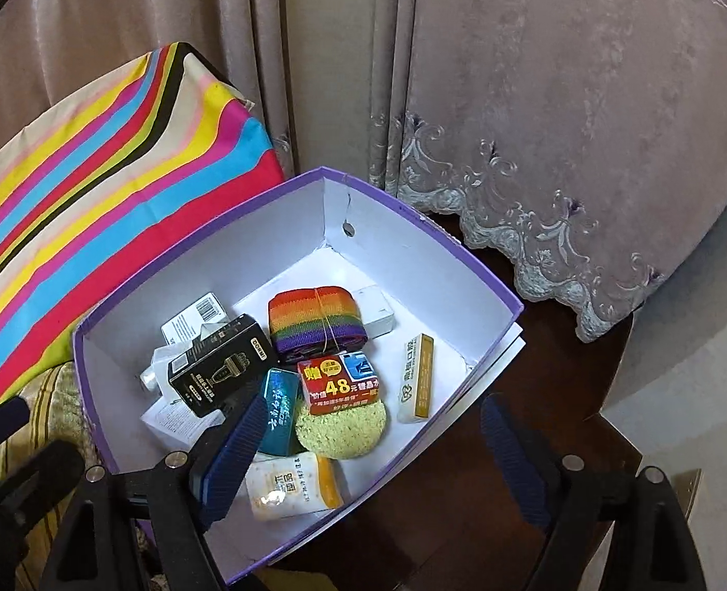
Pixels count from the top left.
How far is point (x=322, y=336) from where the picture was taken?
24.2 cm.
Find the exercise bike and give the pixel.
Not in frame.
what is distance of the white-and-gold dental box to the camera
26.8 cm.
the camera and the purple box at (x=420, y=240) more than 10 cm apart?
Yes.
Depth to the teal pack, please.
21.7 cm.
